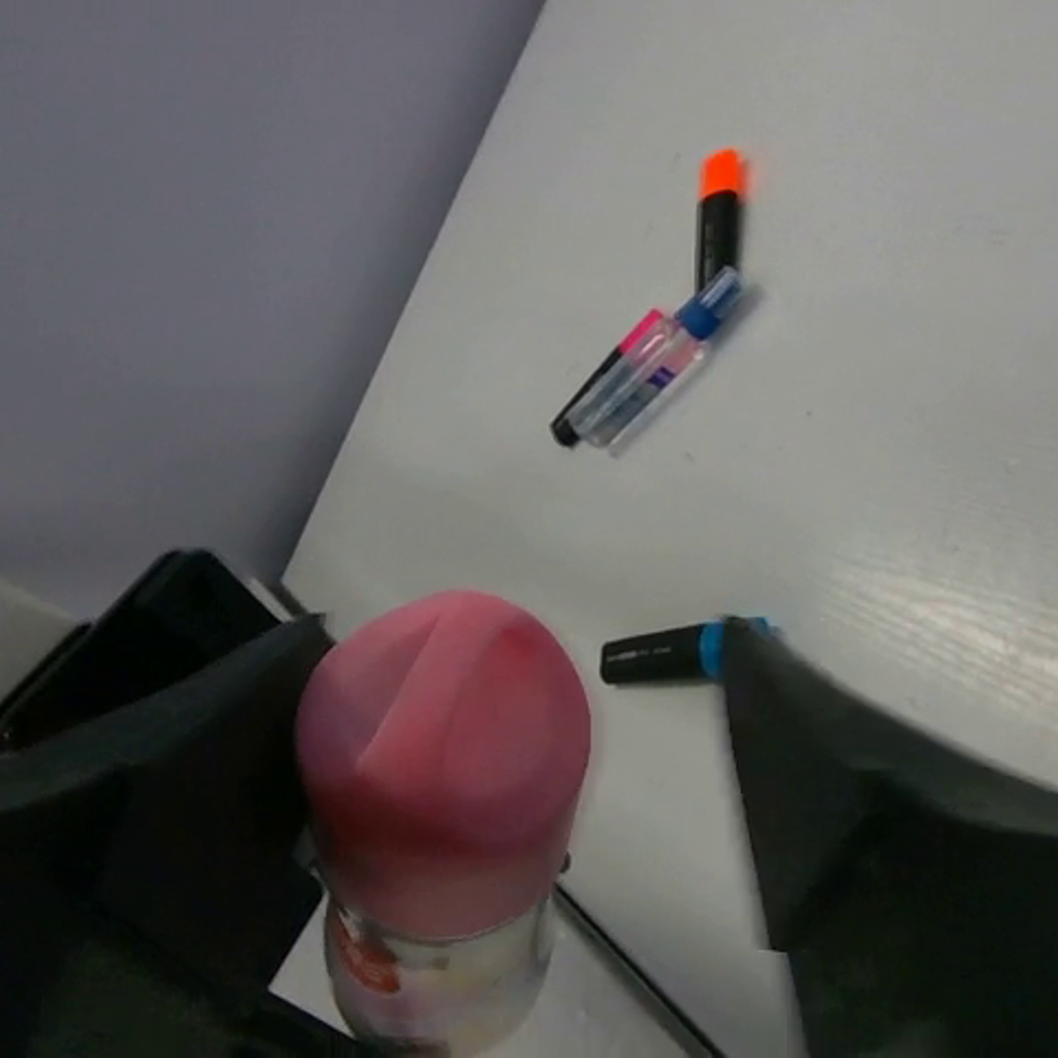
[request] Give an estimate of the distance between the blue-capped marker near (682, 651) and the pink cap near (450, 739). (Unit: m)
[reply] Roughly 0.326 m in a straight line.
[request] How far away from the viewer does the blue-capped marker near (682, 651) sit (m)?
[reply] It's about 0.432 m away.
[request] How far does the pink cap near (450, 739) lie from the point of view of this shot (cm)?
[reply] 11.7 cm or so.
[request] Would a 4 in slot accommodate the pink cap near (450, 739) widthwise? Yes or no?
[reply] yes
